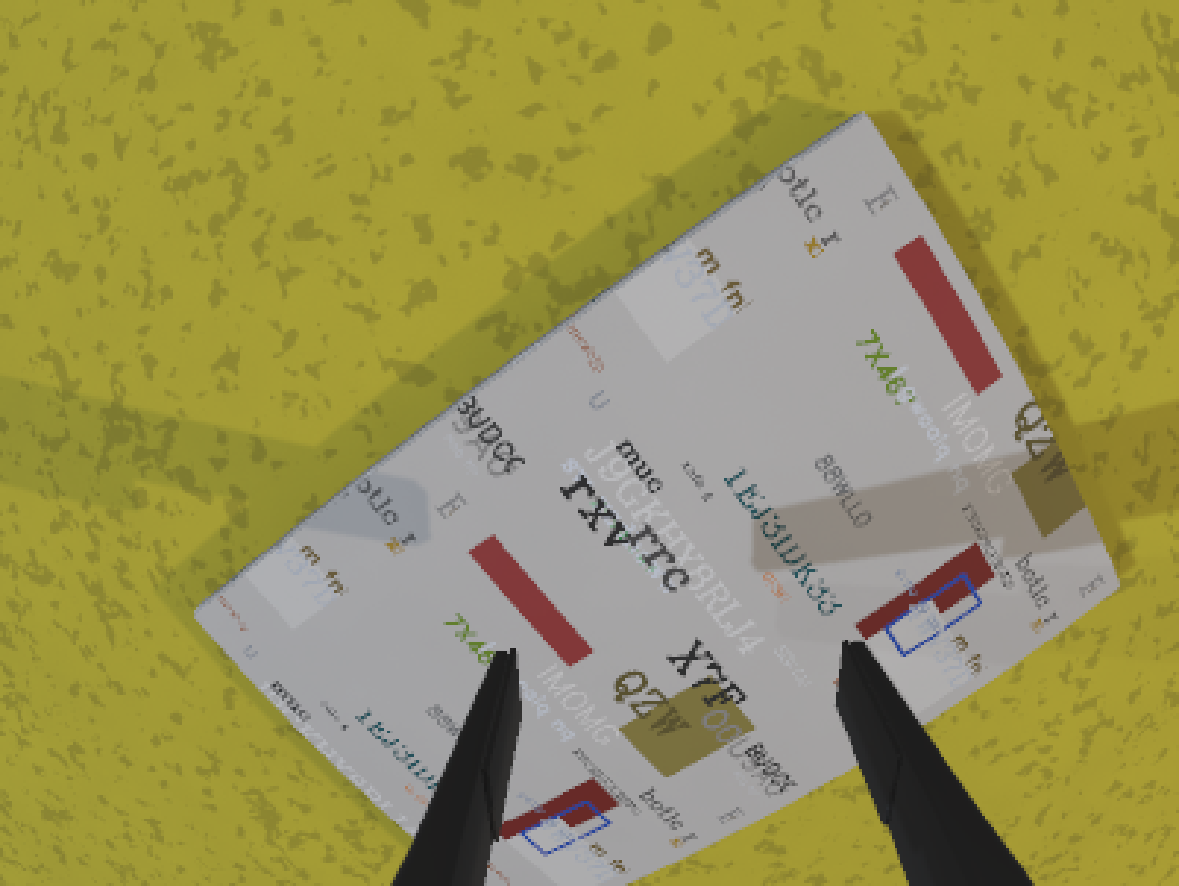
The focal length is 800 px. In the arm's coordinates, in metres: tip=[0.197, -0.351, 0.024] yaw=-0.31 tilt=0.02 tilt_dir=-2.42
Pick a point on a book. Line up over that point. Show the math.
Book: pixel (684, 538)
Spot straight below the gripper: (670, 571)
Error right in the image ≈ 0.004 m
Error up in the image ≈ 0.010 m
Image right, in the arm's axes = (cos(yaw), sin(yaw)) = (cos(-0.31), sin(-0.31)) = (0.952, -0.305)
Image up, in the arm's axes = (-sin(yaw), cos(yaw)) = (0.305, 0.952)
Move = error right × image right + error up × image up = 0.004 × (0.952, -0.305) + 0.010 × (0.305, 0.952) = (0.007, 0.008) m
Goal = tip + move = (0.197, -0.351) + (0.007, 0.008) = (0.204, -0.343) m
Length of the move = √(0.007² + 0.008²) = 0.011 m
Lined up before the move (within 0.02 m)? 0.011 < 0.02, so yes
